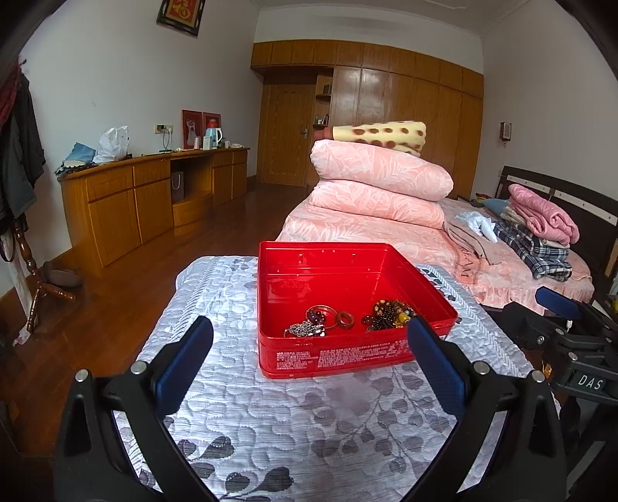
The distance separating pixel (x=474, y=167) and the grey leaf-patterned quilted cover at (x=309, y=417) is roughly 3.879 meters.
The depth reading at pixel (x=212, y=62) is 2.012 meters.
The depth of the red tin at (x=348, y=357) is 0.235 meters.
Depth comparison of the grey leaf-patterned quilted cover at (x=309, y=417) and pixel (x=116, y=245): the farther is pixel (x=116, y=245).
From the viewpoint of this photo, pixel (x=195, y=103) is 2.045 meters away.
